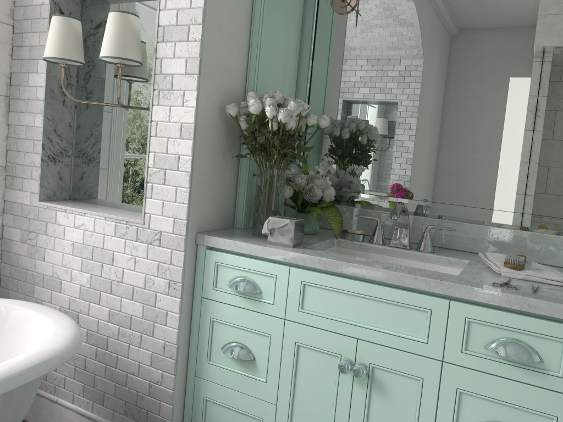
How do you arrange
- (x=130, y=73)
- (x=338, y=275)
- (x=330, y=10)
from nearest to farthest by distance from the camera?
1. (x=338, y=275)
2. (x=130, y=73)
3. (x=330, y=10)

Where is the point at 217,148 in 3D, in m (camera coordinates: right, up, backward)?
(-0.28, 0.19, -2.16)

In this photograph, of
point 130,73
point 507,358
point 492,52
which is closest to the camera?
point 507,358

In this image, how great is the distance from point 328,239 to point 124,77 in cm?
128

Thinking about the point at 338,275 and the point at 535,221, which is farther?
the point at 535,221

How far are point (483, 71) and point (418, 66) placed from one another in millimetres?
294

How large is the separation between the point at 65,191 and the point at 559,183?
239 cm

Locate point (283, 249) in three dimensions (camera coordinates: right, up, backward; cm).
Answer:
(1, -23, -191)

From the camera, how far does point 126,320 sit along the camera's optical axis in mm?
2194

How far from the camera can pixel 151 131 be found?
2103 millimetres

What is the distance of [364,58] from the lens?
2480mm

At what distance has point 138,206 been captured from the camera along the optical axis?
94.0 inches

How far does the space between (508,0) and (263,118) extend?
1.22m

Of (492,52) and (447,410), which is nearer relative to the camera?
(447,410)

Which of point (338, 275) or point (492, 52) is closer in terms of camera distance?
point (338, 275)

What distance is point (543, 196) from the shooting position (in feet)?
6.97

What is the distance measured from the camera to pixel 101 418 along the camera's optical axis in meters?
2.28

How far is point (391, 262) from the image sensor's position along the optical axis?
2.20 m

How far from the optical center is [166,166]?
2.07 metres

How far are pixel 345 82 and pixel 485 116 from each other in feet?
2.33

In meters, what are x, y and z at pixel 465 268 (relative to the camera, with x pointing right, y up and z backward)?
(0.71, -0.30, -1.87)

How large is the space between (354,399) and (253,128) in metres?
1.13

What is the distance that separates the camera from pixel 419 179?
2368 mm
